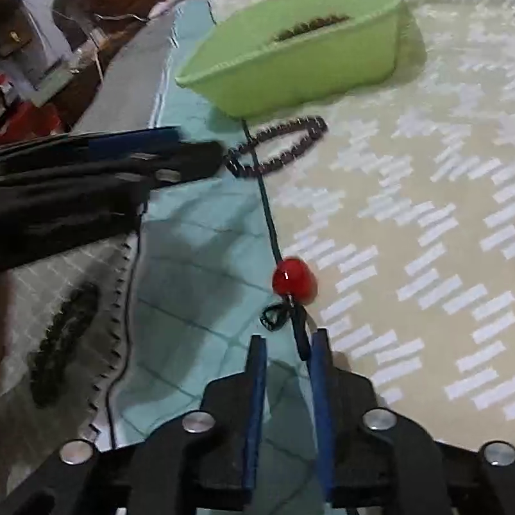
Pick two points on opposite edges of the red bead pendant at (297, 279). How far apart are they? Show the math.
Real size ≈ 1.6 cm
Opposite edges: (274, 271), (316, 287)
Size in the image = √((316 − 274)² + (287 − 271)²) = 45 px
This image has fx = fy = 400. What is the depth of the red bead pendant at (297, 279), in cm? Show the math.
Depth = focal length × real size / size in the image = 400 × 1.6 / 45 = 14.2 cm
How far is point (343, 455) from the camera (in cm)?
6.9
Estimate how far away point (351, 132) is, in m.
0.204
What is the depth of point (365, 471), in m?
0.065
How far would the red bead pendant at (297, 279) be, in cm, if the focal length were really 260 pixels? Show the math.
Depth = focal length × real size / size in the image = 260 × 1.6 / 45 = 9.2 cm
